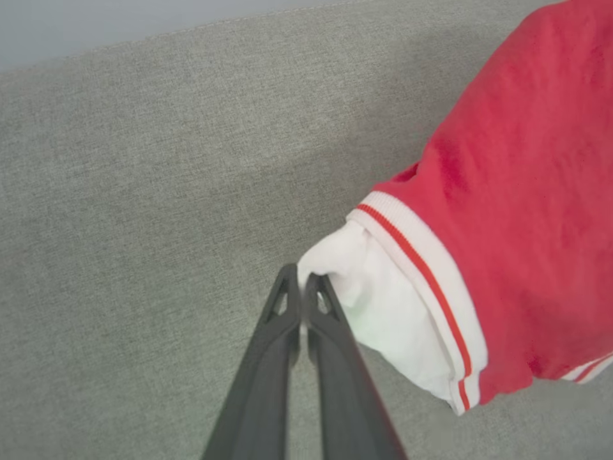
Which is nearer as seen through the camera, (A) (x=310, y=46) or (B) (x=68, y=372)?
(B) (x=68, y=372)

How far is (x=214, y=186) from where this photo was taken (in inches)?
7.34

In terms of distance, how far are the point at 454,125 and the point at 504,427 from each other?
198 millimetres

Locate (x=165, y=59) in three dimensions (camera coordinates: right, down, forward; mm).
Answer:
(-92, -112, 207)

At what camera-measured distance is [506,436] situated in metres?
0.20

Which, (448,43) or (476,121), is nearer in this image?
(476,121)

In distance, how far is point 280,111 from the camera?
0.21 m

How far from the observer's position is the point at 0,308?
15.5 centimetres

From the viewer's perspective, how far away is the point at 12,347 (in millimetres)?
153

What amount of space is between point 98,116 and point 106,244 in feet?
0.26

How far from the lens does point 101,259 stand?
0.549ft

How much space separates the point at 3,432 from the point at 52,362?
0.139 ft

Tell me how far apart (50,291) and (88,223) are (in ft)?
0.13

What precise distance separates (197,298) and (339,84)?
170 mm

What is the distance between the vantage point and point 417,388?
186 mm

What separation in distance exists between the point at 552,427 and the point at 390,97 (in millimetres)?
263

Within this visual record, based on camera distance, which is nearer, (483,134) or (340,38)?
(483,134)

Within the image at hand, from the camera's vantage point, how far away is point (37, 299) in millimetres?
159

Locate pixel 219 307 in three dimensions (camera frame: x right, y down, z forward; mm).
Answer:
(-48, 44, 173)

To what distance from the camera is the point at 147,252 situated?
0.17 meters

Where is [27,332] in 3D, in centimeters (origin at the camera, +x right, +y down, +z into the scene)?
(-14.5, 5.3, 15.5)
